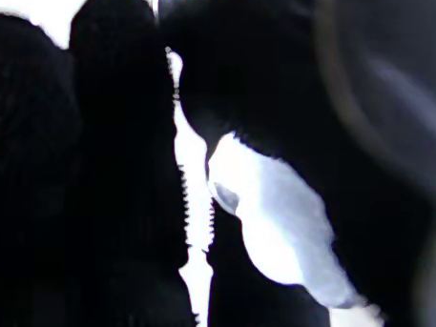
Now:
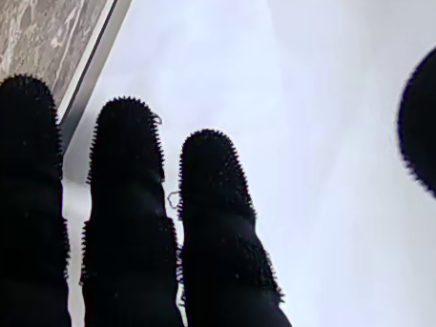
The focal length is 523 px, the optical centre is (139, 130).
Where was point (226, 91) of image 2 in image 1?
hidden
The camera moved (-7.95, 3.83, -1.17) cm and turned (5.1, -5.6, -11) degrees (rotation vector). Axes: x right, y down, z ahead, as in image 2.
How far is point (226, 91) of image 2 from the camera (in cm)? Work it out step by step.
Match in image 1: hidden, so can't triangulate
Estimated depth ≈ 60.4 cm
